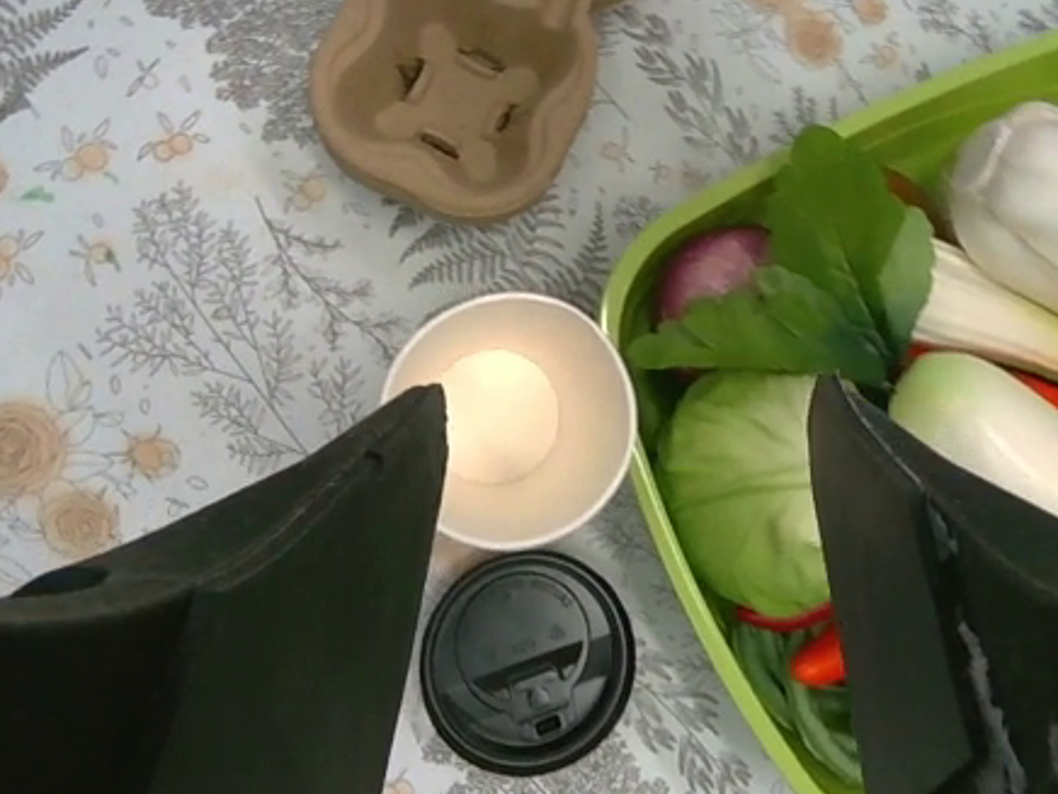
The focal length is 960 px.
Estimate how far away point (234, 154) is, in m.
0.428
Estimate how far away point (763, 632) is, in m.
0.399
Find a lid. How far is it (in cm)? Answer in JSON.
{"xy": [530, 647], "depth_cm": 42.0}
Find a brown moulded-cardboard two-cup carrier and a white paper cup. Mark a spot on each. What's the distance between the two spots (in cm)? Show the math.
Brown moulded-cardboard two-cup carrier: at (454, 64), depth ≈ 42.6 cm
White paper cup: at (530, 375), depth ≈ 36.4 cm
Gap in the image plane ≈ 13.9 cm
Depth gap = 42.6 − 36.4 = 6.2 cm
Total distance = √(gap in the image plane² + depth gap²) = √(13.9² + 6.2²) = 15.2 cm
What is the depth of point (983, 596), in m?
0.073
